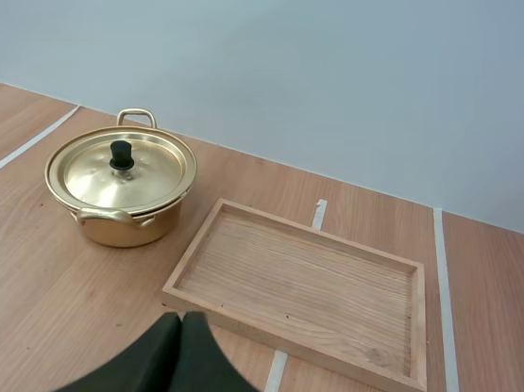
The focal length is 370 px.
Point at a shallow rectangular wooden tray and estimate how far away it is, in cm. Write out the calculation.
Pixel: (298, 284)
Opposite edges: (189, 246), (424, 336)
Apparent size = √((424 - 189)² + (336 - 246)²) = 252 px
Real size ≈ 25.9 cm
Distance = focal length · real size / apparent size = 370 · 25.9 / 252 = 38.0 cm
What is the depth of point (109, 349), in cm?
34.6
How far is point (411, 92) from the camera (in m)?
0.448
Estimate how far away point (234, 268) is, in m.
0.417
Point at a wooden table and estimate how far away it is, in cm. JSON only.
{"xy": [16, 273], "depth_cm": 39.5}
